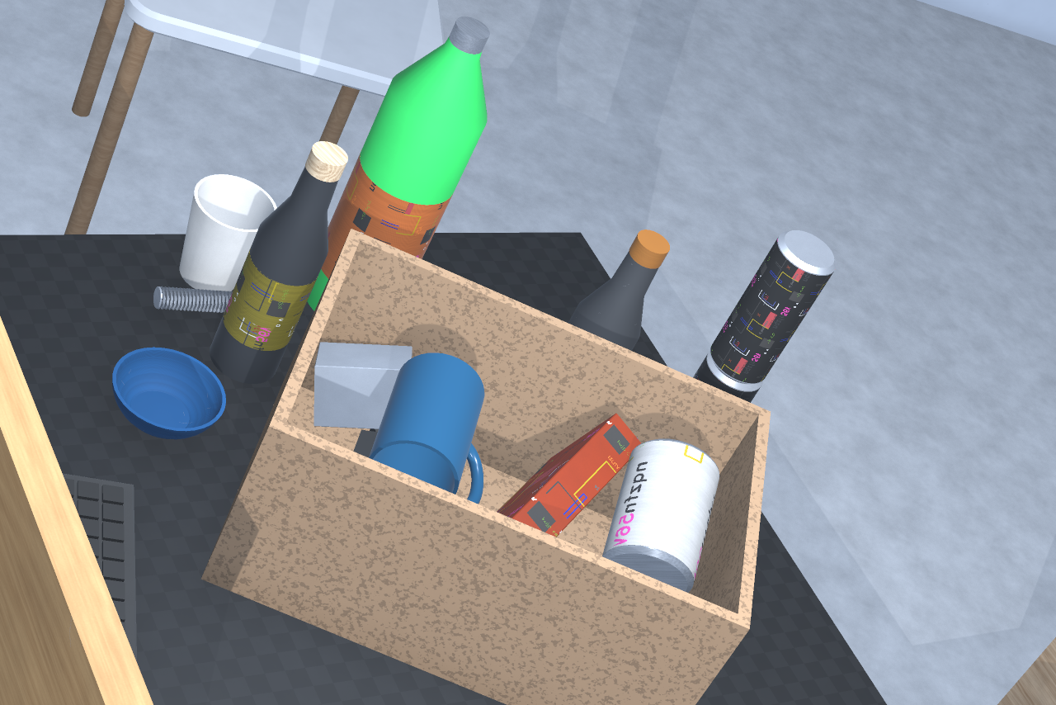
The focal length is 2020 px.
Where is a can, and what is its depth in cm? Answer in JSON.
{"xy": [772, 306], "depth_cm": 164.3}
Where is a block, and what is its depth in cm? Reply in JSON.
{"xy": [355, 383], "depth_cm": 164.7}
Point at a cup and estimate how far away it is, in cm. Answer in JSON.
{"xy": [222, 230], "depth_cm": 172.1}
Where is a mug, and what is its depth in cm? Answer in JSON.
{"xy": [434, 422], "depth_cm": 151.0}
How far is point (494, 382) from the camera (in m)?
1.699
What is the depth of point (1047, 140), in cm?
437.6
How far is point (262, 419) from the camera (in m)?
1.690
